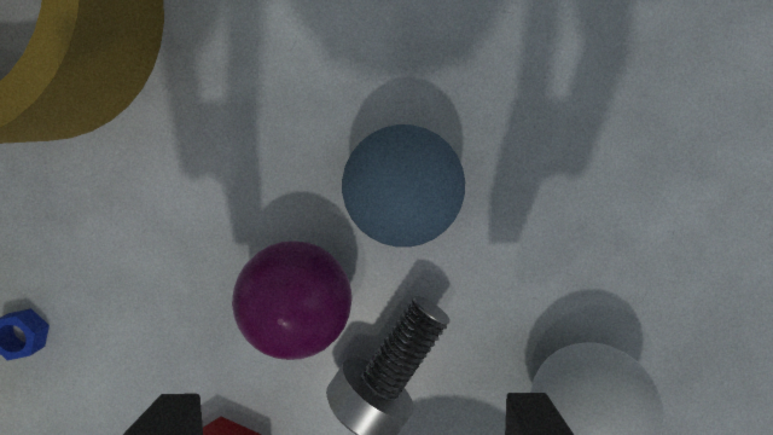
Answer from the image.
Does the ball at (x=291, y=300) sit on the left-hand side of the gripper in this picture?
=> yes
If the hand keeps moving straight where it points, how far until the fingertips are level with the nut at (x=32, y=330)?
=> About 62 mm, forward only.
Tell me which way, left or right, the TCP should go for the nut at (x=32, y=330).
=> Should be left.
